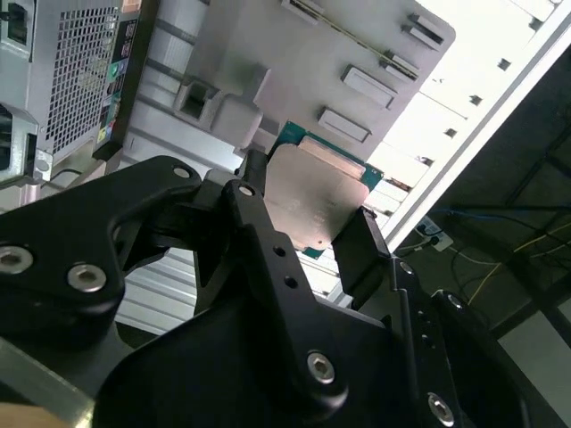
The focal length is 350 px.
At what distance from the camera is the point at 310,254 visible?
0.16 m

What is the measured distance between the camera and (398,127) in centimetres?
38.6

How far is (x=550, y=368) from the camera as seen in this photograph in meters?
1.51

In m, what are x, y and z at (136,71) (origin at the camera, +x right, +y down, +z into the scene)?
(-0.146, -0.140, 0.348)

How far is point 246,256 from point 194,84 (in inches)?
12.07

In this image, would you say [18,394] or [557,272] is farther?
[557,272]

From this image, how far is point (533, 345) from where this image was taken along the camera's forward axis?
5.266 ft

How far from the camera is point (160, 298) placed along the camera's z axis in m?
0.55

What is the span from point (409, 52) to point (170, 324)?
1.684 ft

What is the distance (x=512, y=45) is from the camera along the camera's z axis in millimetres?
340

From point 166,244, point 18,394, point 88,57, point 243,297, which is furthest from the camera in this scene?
point 88,57

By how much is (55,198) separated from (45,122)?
0.22 m

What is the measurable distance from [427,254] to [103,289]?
1.59 meters

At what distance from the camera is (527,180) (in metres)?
1.28

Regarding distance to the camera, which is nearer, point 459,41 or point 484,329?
point 484,329

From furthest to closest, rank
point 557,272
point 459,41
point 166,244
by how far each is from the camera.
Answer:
point 557,272, point 459,41, point 166,244

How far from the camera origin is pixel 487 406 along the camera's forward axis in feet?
0.29

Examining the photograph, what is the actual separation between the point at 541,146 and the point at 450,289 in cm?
72.6

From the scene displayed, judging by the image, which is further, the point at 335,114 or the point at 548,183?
the point at 548,183

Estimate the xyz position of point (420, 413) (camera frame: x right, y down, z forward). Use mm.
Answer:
(25, 37, 64)

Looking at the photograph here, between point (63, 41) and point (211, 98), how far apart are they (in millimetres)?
134

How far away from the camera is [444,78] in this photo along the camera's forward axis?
0.36 m

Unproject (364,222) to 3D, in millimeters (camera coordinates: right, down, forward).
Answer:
(32, 4, 141)
